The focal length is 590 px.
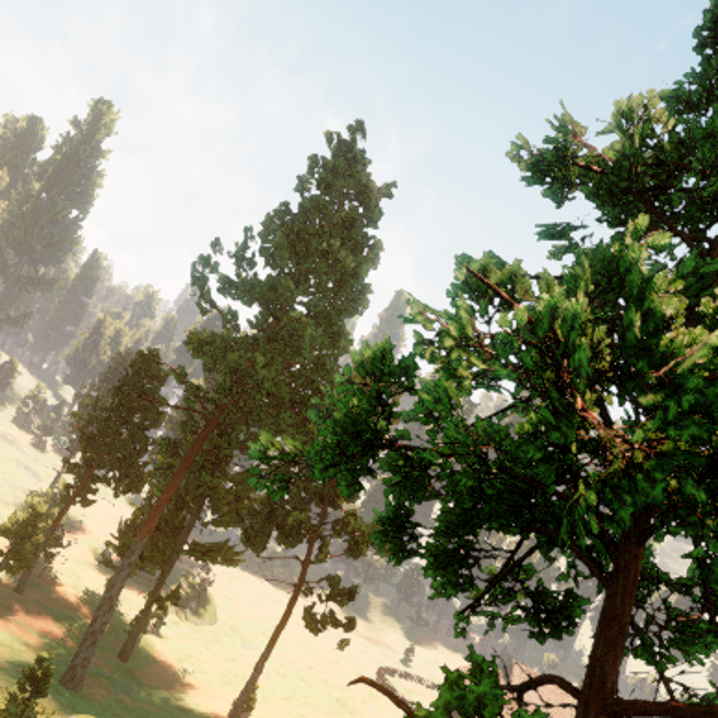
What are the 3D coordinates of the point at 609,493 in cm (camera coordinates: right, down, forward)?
(232, 127, 547)

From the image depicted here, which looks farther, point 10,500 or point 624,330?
point 10,500

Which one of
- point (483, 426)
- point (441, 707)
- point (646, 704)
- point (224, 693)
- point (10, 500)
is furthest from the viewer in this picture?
point (10, 500)

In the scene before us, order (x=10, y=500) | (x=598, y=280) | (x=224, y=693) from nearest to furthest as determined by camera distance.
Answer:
(x=598, y=280) → (x=224, y=693) → (x=10, y=500)

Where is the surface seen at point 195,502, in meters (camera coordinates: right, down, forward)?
(-14.73, 13.00, 51.33)

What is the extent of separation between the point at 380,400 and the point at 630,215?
224 inches

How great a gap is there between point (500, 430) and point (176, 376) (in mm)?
30603

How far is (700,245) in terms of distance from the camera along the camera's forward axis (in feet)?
35.7

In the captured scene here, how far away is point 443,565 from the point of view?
342 inches

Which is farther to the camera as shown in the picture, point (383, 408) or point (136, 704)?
point (136, 704)

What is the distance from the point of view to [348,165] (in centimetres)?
4380

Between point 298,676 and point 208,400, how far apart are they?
148 feet

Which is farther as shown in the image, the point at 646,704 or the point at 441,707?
the point at 646,704

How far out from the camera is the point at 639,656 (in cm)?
770

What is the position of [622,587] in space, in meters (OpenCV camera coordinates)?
(3.25, 2.84, 7.12)

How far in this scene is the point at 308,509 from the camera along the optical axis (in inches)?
1611

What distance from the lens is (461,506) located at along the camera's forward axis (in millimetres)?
9458

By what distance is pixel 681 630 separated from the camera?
24.8ft

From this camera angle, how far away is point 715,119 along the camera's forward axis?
27.6 feet

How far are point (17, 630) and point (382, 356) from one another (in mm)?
47402

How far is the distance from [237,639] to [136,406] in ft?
116

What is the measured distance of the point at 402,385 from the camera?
25.2 ft

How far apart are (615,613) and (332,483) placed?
3704 centimetres
